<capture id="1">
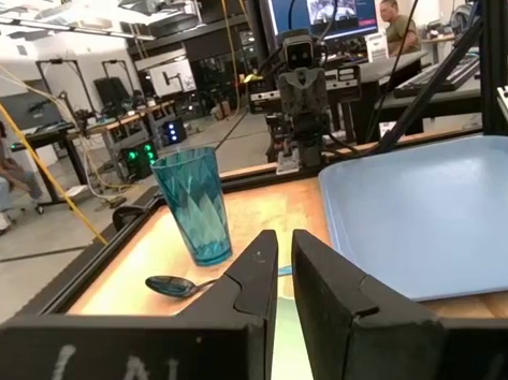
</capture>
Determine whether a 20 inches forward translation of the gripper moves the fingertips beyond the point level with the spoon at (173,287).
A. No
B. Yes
B
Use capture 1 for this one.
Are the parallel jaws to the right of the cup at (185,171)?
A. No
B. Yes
B
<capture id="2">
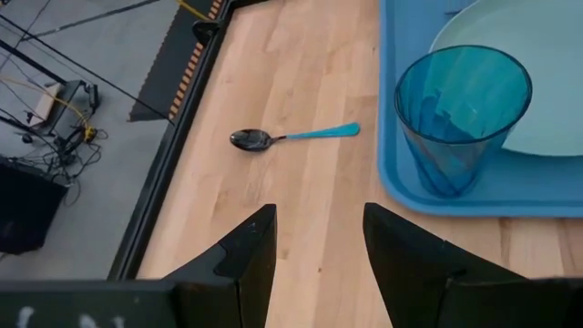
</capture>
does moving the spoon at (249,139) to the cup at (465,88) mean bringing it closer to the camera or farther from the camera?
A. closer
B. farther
A
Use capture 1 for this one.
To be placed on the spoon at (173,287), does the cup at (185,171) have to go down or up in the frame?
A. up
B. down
B
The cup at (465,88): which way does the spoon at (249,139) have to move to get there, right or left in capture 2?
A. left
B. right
B
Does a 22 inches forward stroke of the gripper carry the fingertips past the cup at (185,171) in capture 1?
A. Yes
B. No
A
